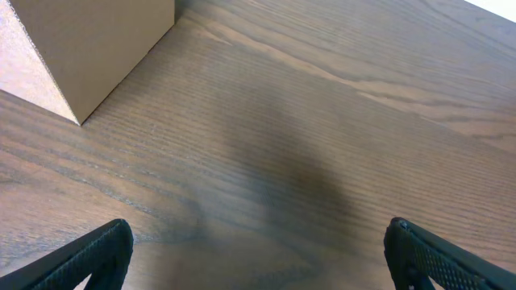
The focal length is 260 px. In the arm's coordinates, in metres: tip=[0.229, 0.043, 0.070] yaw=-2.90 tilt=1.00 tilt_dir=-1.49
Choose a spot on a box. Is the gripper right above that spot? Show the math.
Box: at (97, 48)
Spot straight below the gripper: (222, 266)
Gap right in the image ≈ -0.097 m
Gap up in the image ≈ 0.120 m
Image right, in the arm's axes = (cos(yaw), sin(yaw)) = (cos(-2.90), sin(-2.90)) = (-0.971, -0.239)
Image up, in the arm's axes = (-sin(yaw), cos(yaw)) = (0.239, -0.971)
Move = gap right * image right + gap up * image up = -0.097 * (-0.971, -0.239) + 0.120 * (0.239, -0.971) = (0.123, -0.093) m
Goal = tip + move = (0.229, 0.043) + (0.123, -0.093) = (0.352, -0.050) m
Distance to move = sqrt(0.123^2 + (-0.093)^2) = 0.154 m
Lined up (within 0.02 m)? 0.154 >= 0.02, so no
